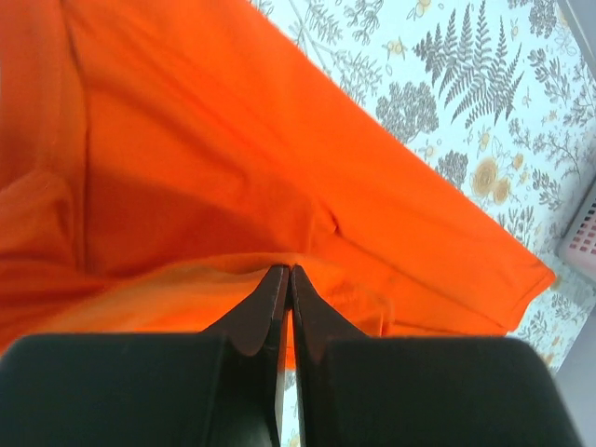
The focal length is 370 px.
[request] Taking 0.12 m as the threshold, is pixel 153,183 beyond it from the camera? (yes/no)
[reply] yes
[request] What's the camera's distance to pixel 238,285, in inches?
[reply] The camera is 9.2 in from pixel 238,285.
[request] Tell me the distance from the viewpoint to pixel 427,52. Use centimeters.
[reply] About 29.3 cm from the camera.
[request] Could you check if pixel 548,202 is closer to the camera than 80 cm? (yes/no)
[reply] yes
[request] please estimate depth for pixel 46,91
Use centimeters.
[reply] The camera is 17.2 cm from pixel 46,91.
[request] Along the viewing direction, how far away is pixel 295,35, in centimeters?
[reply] 23.5 cm, roughly.
